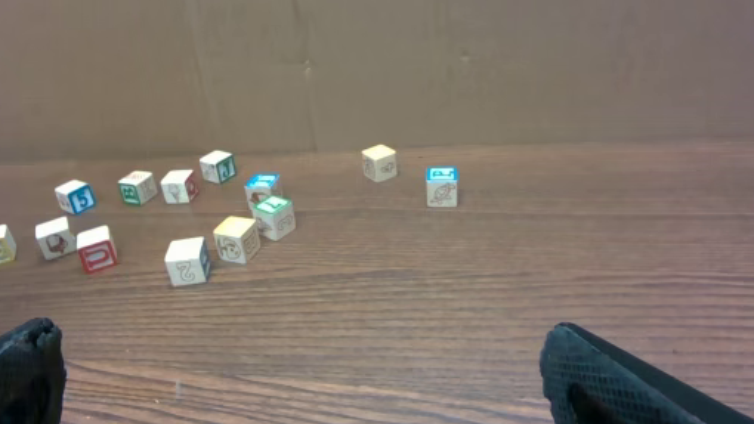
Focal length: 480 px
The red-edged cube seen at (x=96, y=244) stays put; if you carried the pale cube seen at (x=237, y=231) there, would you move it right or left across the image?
left
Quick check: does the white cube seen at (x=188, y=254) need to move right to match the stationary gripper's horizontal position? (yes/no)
yes
